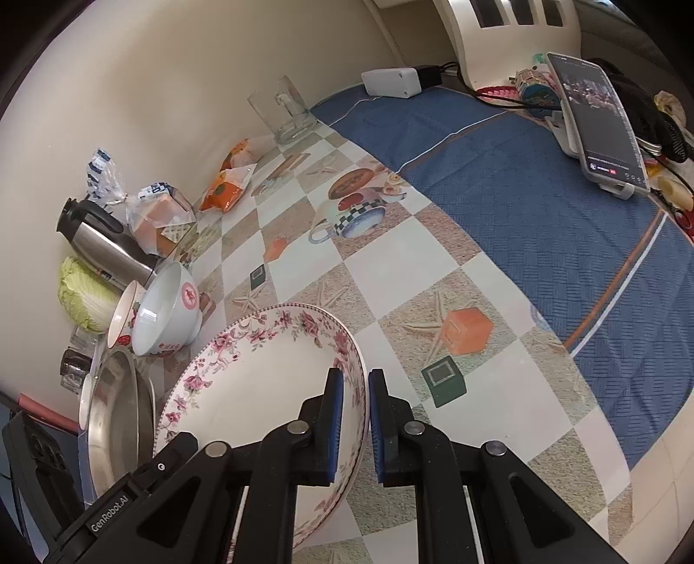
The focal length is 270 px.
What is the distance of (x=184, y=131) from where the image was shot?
394 millimetres

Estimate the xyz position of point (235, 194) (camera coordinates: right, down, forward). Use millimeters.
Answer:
(-176, -169, 352)

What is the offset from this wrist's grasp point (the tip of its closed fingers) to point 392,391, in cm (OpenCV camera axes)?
(2.3, 1.4, 2.2)

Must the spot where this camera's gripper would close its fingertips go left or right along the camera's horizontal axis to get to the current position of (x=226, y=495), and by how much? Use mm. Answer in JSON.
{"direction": "left", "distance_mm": 37}

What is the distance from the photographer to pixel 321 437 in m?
0.077

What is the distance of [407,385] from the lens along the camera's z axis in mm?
149

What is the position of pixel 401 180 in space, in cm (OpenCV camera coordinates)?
(4.7, -11.8, 22.8)

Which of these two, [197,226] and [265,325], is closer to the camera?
[265,325]

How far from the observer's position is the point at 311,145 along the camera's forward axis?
355mm

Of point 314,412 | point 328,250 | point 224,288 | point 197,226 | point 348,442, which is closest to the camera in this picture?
point 314,412

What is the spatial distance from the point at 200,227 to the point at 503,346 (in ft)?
1.566

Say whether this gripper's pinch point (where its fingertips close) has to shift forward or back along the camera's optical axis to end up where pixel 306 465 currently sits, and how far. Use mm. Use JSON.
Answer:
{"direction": "back", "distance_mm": 63}

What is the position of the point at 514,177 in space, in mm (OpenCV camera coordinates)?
(137, -108, 175)

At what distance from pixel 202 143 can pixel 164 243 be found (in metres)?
0.236

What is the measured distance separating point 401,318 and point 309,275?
0.092 metres

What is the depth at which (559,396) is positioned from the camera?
0.344ft

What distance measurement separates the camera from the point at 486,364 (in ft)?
0.435

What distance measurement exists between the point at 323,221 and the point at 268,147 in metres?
0.313

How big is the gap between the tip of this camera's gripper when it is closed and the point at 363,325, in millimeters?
56

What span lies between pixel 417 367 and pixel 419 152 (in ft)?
0.704

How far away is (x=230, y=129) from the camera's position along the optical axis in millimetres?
439

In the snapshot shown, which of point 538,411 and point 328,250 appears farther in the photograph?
point 328,250

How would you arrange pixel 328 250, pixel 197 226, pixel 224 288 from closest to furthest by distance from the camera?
pixel 328 250 → pixel 224 288 → pixel 197 226

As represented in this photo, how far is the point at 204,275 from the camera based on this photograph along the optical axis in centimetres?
31.7

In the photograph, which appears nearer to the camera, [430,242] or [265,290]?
[430,242]

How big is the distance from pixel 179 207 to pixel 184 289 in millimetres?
285

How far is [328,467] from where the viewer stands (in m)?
0.066
